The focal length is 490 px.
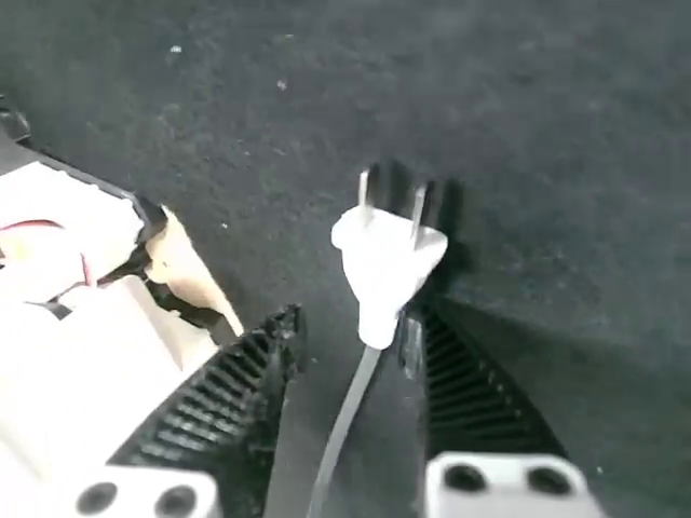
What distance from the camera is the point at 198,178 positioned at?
14.4 cm

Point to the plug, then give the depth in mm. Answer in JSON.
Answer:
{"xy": [388, 254], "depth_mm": 115}

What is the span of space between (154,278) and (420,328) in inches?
4.37

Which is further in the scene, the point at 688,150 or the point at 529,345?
the point at 529,345

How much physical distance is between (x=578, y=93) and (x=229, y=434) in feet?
0.280

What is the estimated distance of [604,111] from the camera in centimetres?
8.4

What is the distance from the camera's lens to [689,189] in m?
0.084

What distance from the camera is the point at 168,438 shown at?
0.285ft

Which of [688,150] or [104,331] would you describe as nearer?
[688,150]

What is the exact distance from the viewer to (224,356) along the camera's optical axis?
0.352ft

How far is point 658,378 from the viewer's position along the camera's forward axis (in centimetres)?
10.8

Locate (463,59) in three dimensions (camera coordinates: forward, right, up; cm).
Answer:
(9.1, 2.3, 3.6)

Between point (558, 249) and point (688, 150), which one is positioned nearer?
point (688, 150)

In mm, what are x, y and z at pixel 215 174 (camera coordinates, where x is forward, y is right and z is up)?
(140, -35, 23)

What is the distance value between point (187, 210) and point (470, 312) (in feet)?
0.299

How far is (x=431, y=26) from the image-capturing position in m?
0.090

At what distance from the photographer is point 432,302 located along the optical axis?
12.8 cm

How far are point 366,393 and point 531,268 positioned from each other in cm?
7.6

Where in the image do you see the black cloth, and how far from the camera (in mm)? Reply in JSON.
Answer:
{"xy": [540, 108], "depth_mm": 89}
